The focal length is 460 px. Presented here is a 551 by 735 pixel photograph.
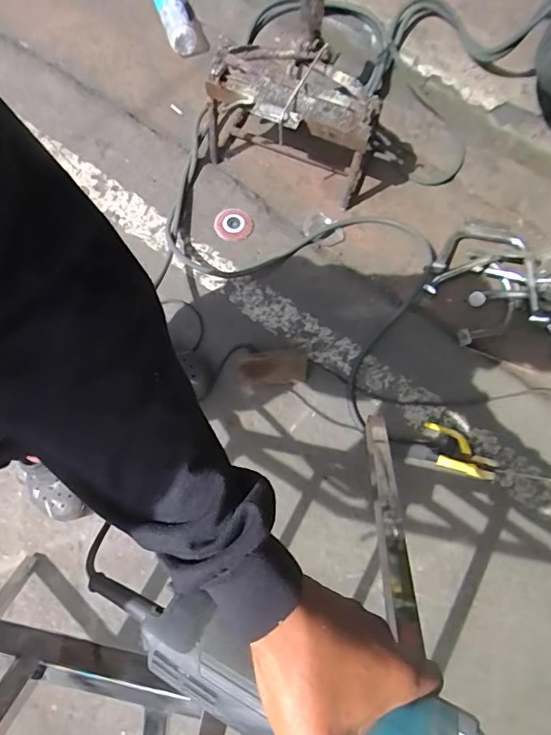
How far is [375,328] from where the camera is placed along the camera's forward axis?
1.08 metres

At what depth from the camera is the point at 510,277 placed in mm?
1083

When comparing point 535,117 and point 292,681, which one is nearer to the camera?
point 292,681

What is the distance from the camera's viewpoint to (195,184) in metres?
1.22

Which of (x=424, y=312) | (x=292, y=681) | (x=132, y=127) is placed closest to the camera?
(x=292, y=681)

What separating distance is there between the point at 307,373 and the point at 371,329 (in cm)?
18.6

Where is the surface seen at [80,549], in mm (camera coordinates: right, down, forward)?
(-416, 389, 985)

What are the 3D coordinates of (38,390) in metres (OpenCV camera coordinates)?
(-0.123, 0.012, 0.240)

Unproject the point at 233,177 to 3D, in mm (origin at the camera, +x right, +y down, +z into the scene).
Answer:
(-113, -513, 1250)

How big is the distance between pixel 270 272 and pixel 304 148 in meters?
0.39

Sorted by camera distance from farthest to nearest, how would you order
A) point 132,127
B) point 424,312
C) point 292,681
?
point 132,127 → point 424,312 → point 292,681

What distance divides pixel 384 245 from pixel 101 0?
1122 millimetres

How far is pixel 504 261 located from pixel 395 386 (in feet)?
1.31

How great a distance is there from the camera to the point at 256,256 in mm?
1161

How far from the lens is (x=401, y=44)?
1132 millimetres

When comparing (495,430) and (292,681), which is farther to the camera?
(495,430)

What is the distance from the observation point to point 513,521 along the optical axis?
947 millimetres

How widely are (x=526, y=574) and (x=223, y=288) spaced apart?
0.90 m

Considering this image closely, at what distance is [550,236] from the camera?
114.7cm

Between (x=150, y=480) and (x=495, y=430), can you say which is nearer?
(x=150, y=480)

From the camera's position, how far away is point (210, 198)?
3.960ft

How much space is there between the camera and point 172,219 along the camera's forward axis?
1.18 meters

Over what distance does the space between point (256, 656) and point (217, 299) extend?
37.59 inches
